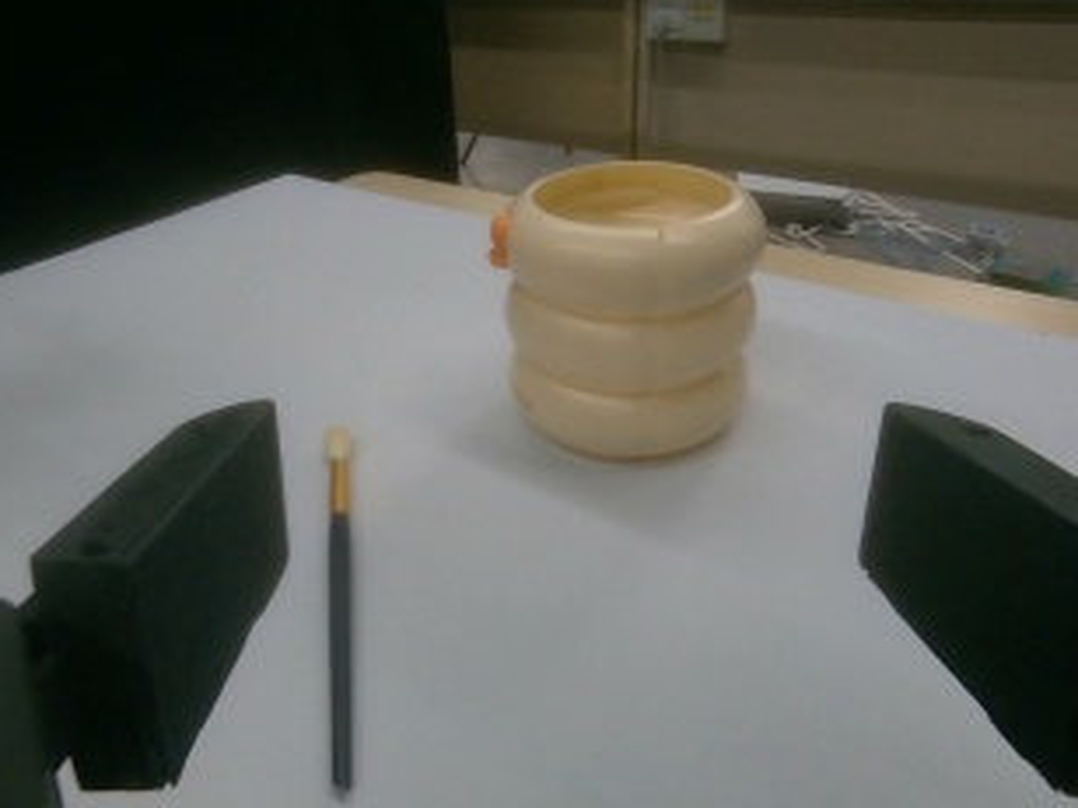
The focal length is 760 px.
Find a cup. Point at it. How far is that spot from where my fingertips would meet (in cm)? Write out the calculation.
Where the fingertips would meet: pixel (562, 432), depth ≈ 11.2 cm
Cup: pixel (635, 309), depth ≈ 27.0 cm
Ahead = object depth - fingertip depth = 27.0 - 11.2 = 15.8 cm
Right of the fingertips ≈ 3.8 cm
Down from the fingertips ≈ -3.4 cm
Total distance = √(ahead² + right² + down²) = √(15.8² + 3.8² + (-3.4)²) = 16.6 cm
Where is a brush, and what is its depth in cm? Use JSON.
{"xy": [341, 599], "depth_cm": 25.8}
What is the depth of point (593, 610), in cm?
25.2
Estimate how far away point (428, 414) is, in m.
0.355
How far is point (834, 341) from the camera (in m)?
0.390
